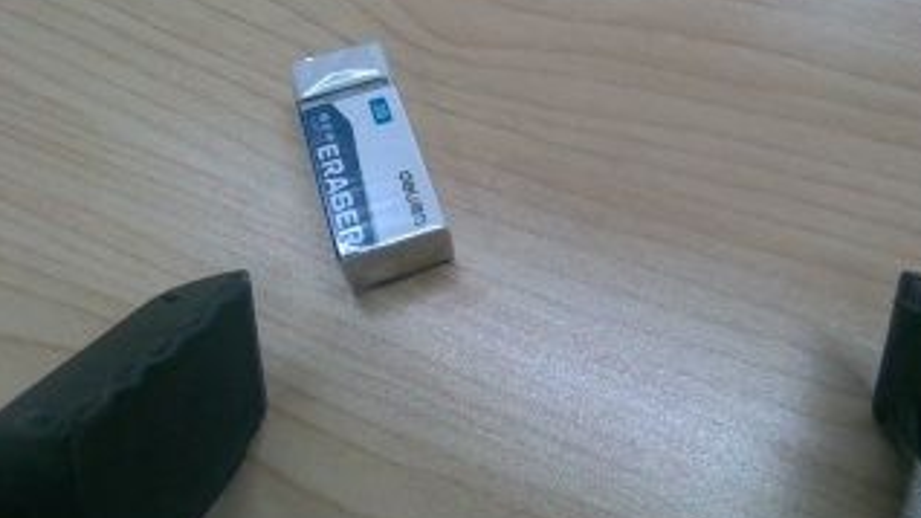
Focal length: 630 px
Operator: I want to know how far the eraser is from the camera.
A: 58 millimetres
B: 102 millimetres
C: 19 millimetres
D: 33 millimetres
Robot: B
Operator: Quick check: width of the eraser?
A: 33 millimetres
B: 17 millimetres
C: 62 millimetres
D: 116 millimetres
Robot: B
